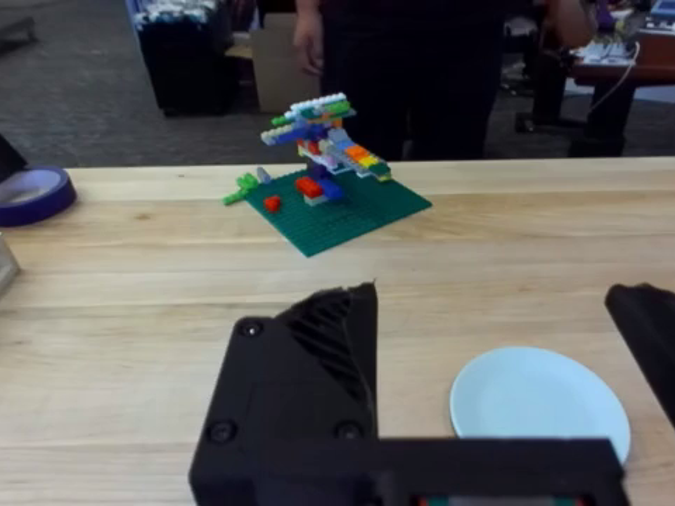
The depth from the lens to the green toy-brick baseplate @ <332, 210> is 56.6 cm.
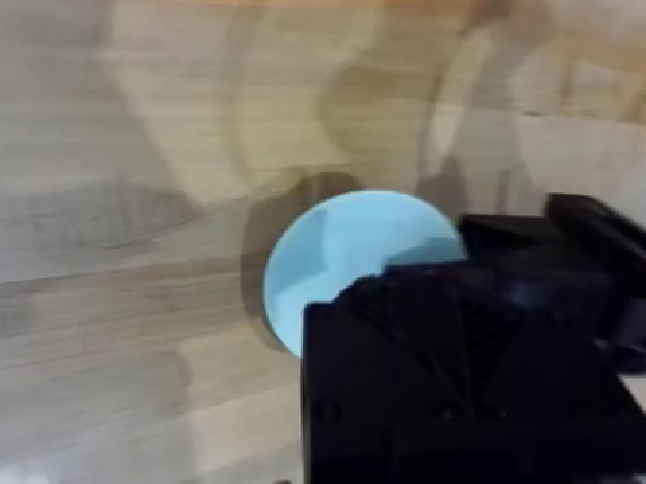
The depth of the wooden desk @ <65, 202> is 20.7 cm.
